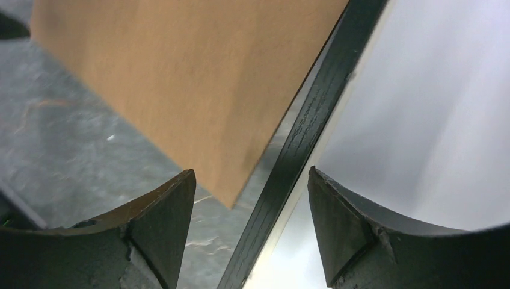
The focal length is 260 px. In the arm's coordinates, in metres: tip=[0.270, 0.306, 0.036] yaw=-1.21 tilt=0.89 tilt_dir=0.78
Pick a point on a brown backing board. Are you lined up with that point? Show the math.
Brown backing board: at (195, 64)
Where the gripper would land if it went straight down: (268, 167)
Gap right in the picture ≈ -0.059 m
Gap up in the picture ≈ 0.071 m
Picture right, in the arm's axes = (cos(yaw), sin(yaw)) = (cos(-1.21), sin(-1.21)) = (0.353, -0.936)
Picture up, in the arm's axes = (-sin(yaw), cos(yaw)) = (0.936, 0.353)
Move = gap right · picture right + gap up · picture up = -0.059 · (0.353, -0.936) + 0.071 · (0.936, 0.353) = (0.046, 0.080) m
New position = tip + move = (0.270, 0.306) + (0.046, 0.080) = (0.316, 0.386) m
Length of the move = √(0.046² + 0.080²) = 0.092 m
Lined up (within 0.02 m)? 0.092 ≥ 0.02, so no
